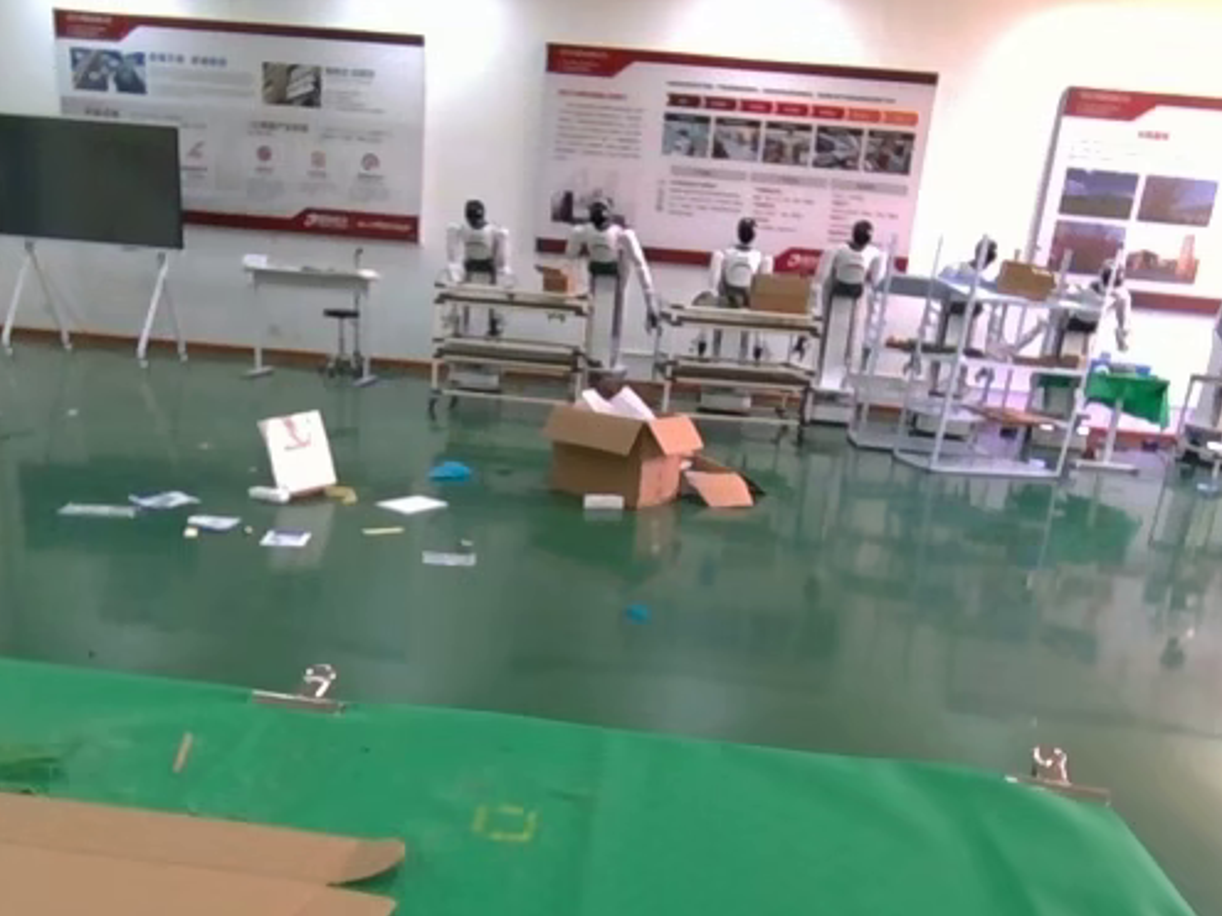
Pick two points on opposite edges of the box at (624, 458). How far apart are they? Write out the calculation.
Real size: about 56.8 cm
Opposite edges: (554, 452), (680, 464)
Size in the image = sqrt((680 - 554)^2 + (464 - 452)^2) = 127 px
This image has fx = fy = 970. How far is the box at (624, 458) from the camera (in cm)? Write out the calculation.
Distance from the camera = focal length * real size / size in the image = 970 * 56.8 / 127 = 433.8 cm
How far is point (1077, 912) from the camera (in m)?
0.583
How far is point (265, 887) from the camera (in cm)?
52.5
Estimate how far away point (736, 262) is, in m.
5.617
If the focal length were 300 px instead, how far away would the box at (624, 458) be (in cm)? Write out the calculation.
Distance from the camera = focal length * real size / size in the image = 300 * 56.8 / 127 = 134.2 cm
